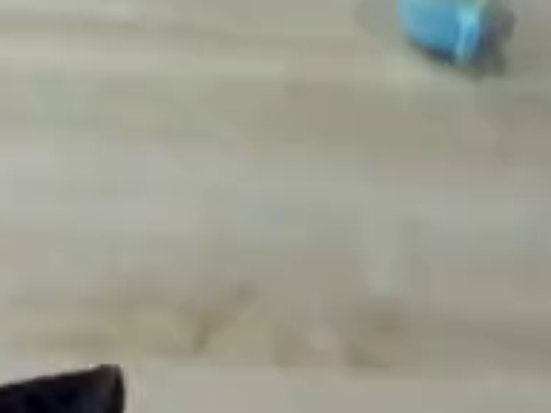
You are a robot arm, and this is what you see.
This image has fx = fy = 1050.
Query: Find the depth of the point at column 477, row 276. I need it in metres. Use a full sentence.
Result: The point at column 477, row 276 is at a depth of 0.493m.
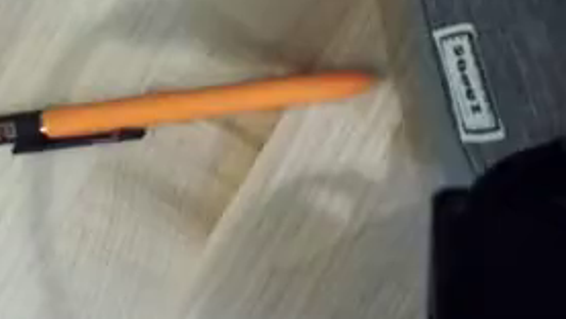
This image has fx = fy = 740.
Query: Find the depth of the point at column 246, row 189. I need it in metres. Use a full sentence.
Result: The point at column 246, row 189 is at a depth of 0.275m.
